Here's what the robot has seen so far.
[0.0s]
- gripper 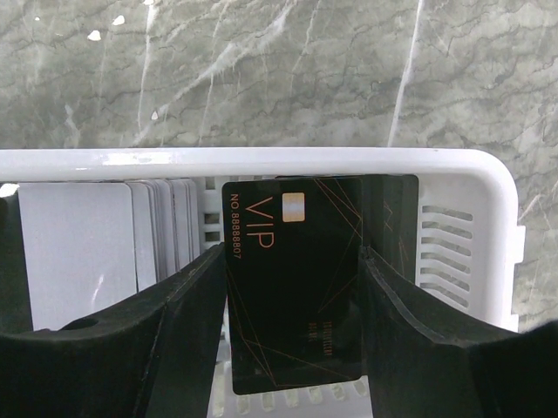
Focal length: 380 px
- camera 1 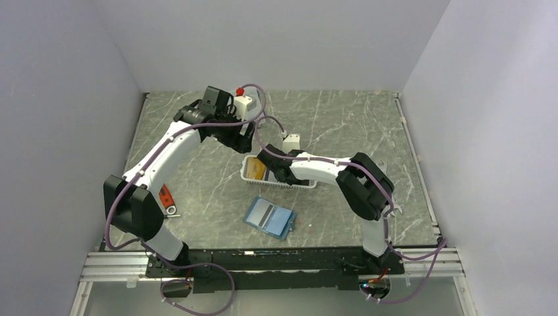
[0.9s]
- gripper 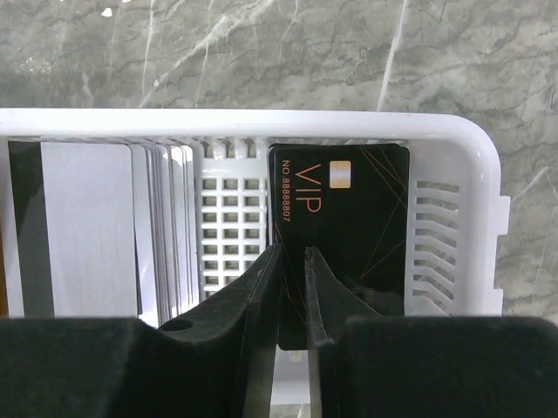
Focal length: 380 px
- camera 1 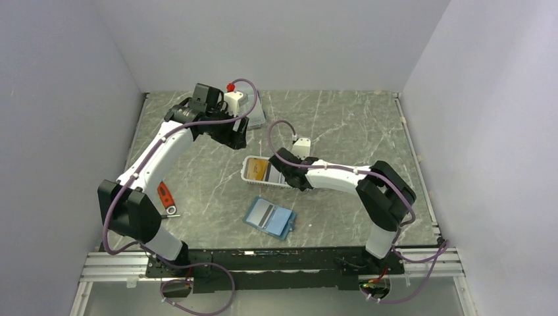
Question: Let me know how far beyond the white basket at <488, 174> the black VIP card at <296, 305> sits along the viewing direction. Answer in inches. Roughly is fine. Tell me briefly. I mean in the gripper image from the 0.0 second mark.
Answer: 1 in farther.

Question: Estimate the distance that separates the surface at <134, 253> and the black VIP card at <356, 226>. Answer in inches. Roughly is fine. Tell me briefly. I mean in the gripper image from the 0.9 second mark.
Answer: About 4 in apart.

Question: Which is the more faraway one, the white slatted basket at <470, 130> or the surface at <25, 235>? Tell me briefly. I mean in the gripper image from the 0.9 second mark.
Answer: The surface at <25, 235> lies farther out.

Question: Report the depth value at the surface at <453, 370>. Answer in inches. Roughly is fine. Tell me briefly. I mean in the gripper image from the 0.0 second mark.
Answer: Roughly 2 in.

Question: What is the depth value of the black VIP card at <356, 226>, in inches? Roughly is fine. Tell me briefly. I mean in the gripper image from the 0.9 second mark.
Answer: 6 in, roughly.

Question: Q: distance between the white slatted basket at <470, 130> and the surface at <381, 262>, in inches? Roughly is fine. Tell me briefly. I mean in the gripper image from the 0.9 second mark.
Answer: Around 2 in, point to point.

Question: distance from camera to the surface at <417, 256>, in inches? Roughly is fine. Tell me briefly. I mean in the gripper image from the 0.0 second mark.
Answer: Its depth is about 7 in.

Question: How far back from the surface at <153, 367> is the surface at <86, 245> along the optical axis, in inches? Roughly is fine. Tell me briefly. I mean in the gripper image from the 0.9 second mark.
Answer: About 5 in further away.

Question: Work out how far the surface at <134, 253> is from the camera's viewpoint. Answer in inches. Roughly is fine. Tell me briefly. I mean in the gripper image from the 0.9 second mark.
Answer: The camera is 6 in from the surface at <134, 253>.

